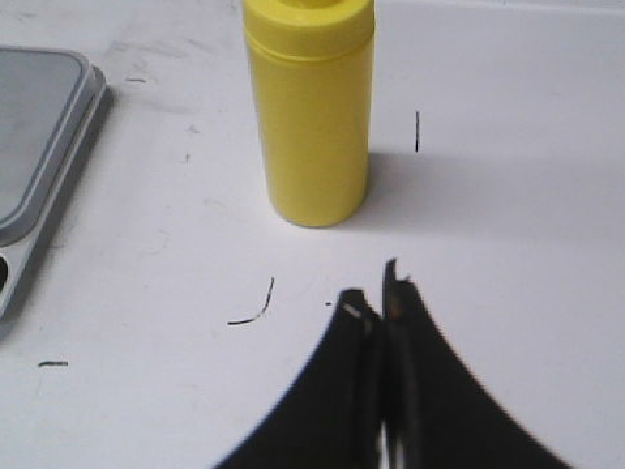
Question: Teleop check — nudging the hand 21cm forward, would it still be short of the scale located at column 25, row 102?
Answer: Yes

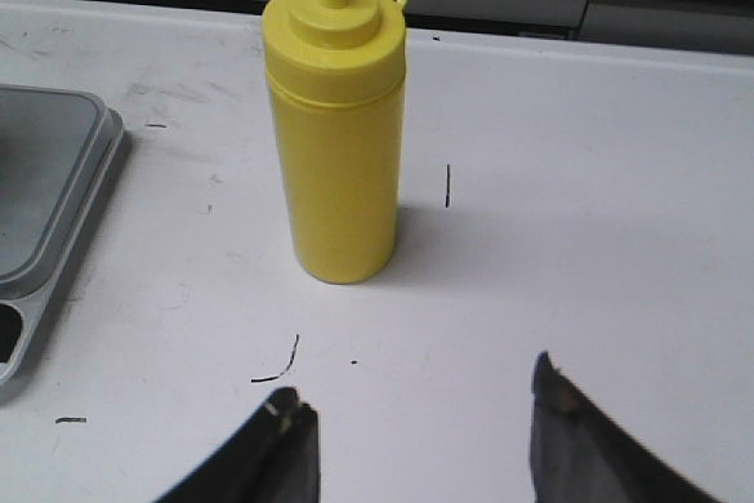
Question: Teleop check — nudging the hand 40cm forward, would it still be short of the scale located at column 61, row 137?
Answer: No

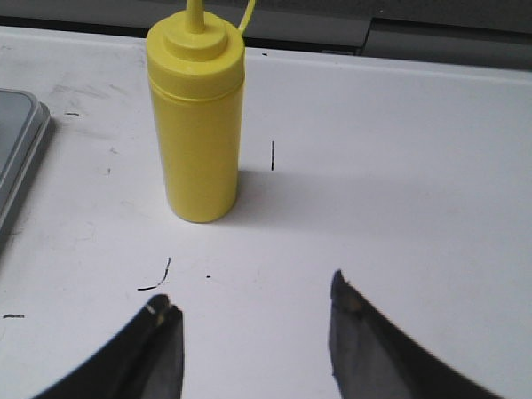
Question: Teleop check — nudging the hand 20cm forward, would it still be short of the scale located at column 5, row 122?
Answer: Yes

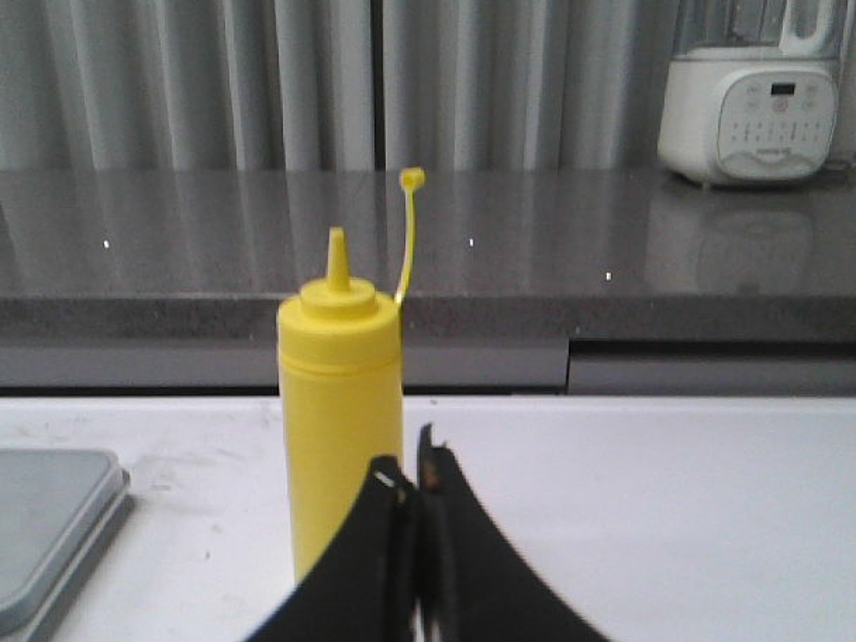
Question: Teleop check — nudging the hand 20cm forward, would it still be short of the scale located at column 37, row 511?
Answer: Yes

